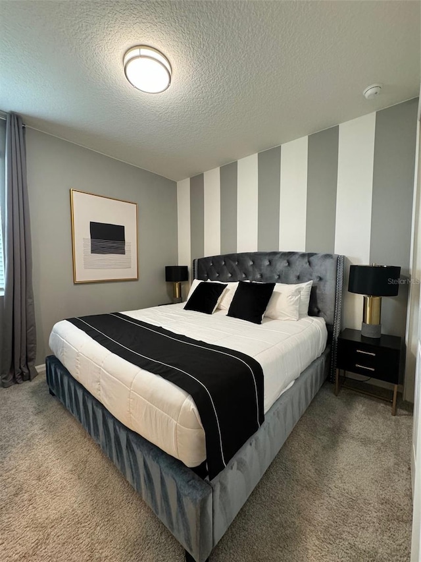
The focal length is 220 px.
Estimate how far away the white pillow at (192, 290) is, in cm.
321.3
